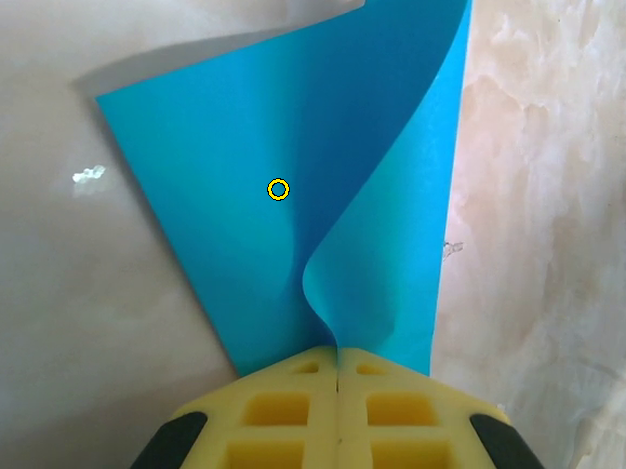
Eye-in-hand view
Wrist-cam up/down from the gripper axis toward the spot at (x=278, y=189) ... Up
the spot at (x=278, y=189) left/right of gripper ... Left
